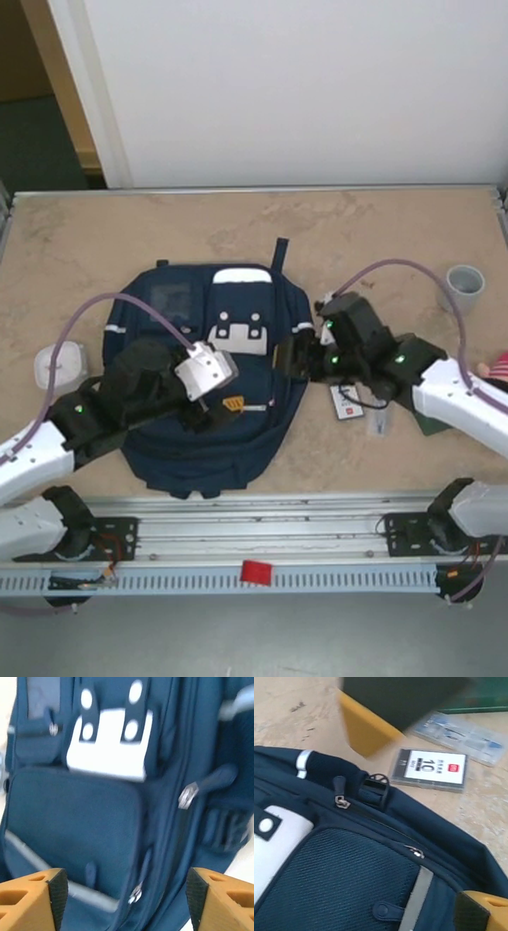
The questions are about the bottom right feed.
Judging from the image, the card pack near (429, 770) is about 8.5 centimeters long.
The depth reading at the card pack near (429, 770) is 31.3 centimeters.
